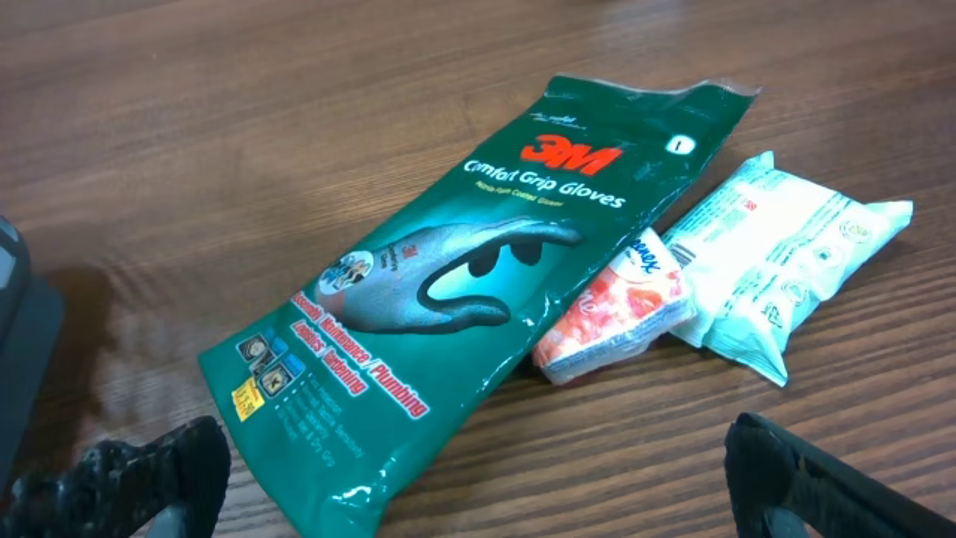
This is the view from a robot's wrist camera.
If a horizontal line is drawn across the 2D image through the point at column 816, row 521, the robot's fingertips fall above it.
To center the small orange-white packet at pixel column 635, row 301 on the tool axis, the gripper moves 6.4 centimetres right and 2.8 centimetres down.
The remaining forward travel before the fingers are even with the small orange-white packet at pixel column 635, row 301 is 10.4 centimetres.
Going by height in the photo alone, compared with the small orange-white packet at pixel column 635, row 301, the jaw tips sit lower.
